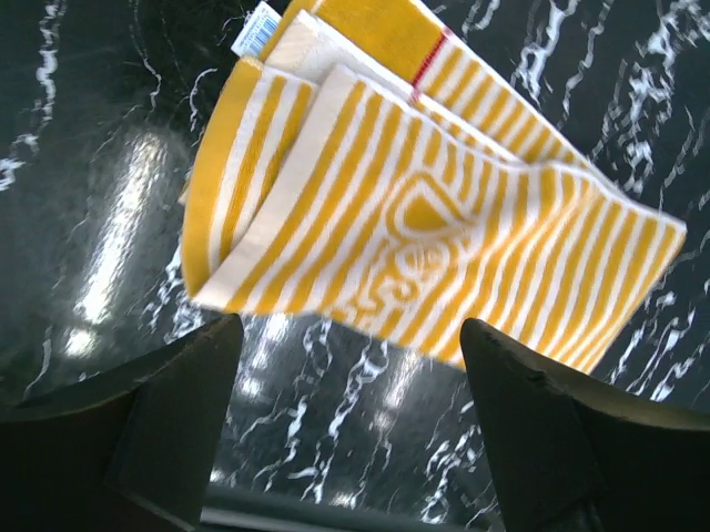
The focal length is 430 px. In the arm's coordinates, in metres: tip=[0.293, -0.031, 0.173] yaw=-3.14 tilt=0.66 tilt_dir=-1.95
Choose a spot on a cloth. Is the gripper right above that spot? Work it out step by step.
Cloth: pixel (308, 49)
Where the gripper would land: (293, 246)
Error right in the picture ≈ 0.013 m
Error up in the picture ≈ 0.120 m
Picture right, in the arm's axes = (cos(yaw), sin(yaw)) = (cos(-3.14), sin(-3.14)) = (-1.000, -0.002)
Picture up, in the arm's axes = (-sin(yaw), cos(yaw)) = (0.002, -1.000)
Move = error right × picture right + error up × picture up = 0.013 × (-1.000, -0.002) + 0.120 × (0.002, -1.000) = (-0.013, -0.120) m
Target = tip + move = (0.293, -0.031) + (-0.013, -0.120) = (0.280, -0.151) m
Length of the move = √((-0.013)² + (-0.120)²) = 0.121 m
Lined up (within 0.02 m)? 0.121 ≥ 0.02, so no
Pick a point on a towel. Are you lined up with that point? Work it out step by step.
Towel: pixel (391, 229)
Where the gripper would land: (293, 246)
Error right in the picture ≈ 0.065 m
Error up in the picture ≈ 0.009 m
Picture right, in the arm's axes = (cos(yaw), sin(yaw)) = (cos(-3.14), sin(-3.14)) = (-1.000, -0.002)
Picture up, in the arm's axes = (-sin(yaw), cos(yaw)) = (0.002, -1.000)
Move = error right × picture right + error up × picture up = 0.065 × (-1.000, -0.002) + 0.009 × (0.002, -1.000) = (-0.065, -0.009) m
Target = tip + move = (0.293, -0.031) + (-0.065, -0.009) = (0.228, -0.040) m
Length of the move = √((-0.065)² + (-0.009)²) = 0.066 m
Lined up (within 0.02 m)? 0.066 ≥ 0.02, so no
